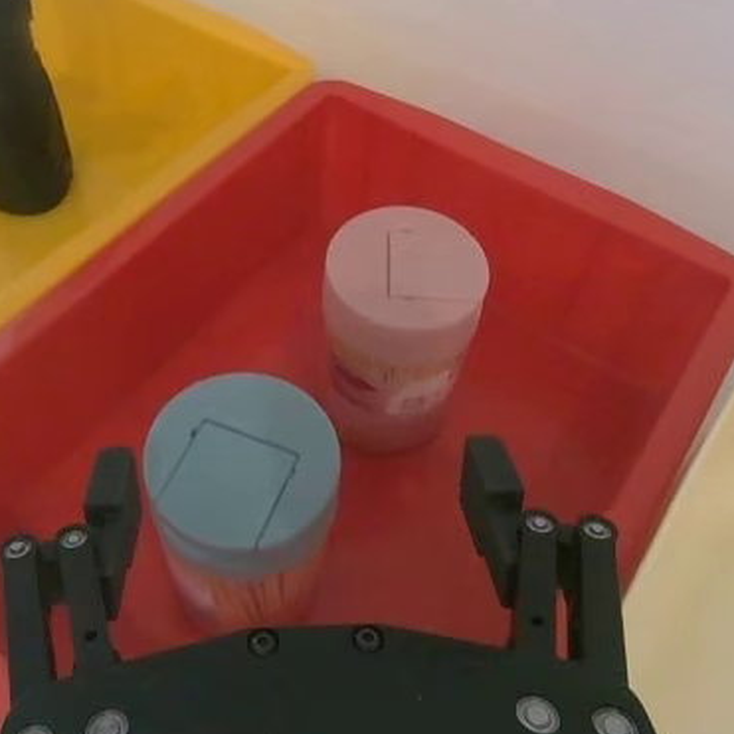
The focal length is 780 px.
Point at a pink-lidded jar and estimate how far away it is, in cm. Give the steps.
Location: (404, 321)
Edges: (327, 329), (473, 329)
Apparent size = 473 - 327 = 146 px
Real size ≈ 4.4 cm
Distance from the camera = focal length · real size / apparent size = 780 · 4.4 / 146 = 23.5 cm
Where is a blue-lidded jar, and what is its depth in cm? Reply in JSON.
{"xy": [238, 485], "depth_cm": 19.1}
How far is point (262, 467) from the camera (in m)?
0.194
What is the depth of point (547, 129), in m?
0.364
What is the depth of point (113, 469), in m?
0.161
